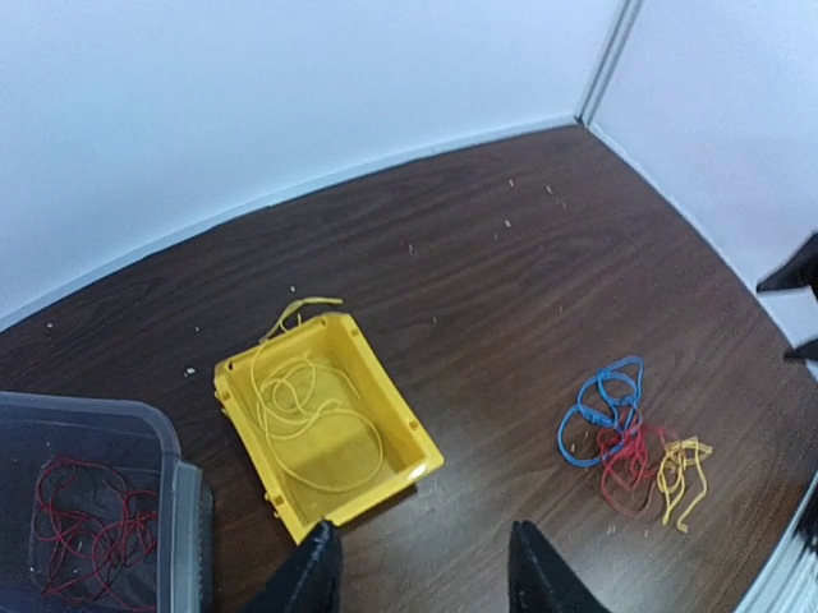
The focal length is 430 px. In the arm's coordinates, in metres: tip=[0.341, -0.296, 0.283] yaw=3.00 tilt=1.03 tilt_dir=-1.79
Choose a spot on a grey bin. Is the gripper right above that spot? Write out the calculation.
Grey bin: at (123, 434)
Going straight down, the gripper lands at: (383, 565)
Gap right in the picture ≈ -0.192 m
Gap up in the picture ≈ 0.062 m
Picture right, in the arm's axes = (cos(yaw), sin(yaw)) = (cos(3.00), sin(3.00)) = (-0.990, 0.141)
Picture up, in the arm's axes = (-sin(yaw), cos(yaw)) = (-0.141, -0.990)
Move = gap right * picture right + gap up * picture up = -0.192 * (-0.990, 0.141) + 0.062 * (-0.141, -0.990) = (0.181, -0.088) m
Target = tip + move = (0.341, -0.296) + (0.181, -0.088) = (0.522, -0.384) m
Length of the move = sqrt(0.181^2 + (-0.088)^2) = 0.201 m
Lined up (within 0.02 m)? 0.201 >= 0.02, so no
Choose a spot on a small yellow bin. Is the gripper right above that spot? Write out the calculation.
Small yellow bin: at (334, 439)
Going straight down, the gripper lands at: (383, 565)
Gap right in the picture ≈ -0.048 m
Gap up in the picture ≈ 0.108 m
Picture right, in the arm's axes = (cos(yaw), sin(yaw)) = (cos(3.00), sin(3.00)) = (-0.990, 0.141)
Picture up, in the arm's axes = (-sin(yaw), cos(yaw)) = (-0.141, -0.990)
Move = gap right * picture right + gap up * picture up = -0.048 * (-0.990, 0.141) + 0.108 * (-0.141, -0.990) = (0.032, -0.114) m
Target = tip + move = (0.341, -0.296) + (0.032, -0.114) = (0.373, -0.410) m
Length of the move = sqrt(0.032^2 + (-0.114)^2) = 0.118 m
Lined up (within 0.02 m)? 0.118 >= 0.02, so no
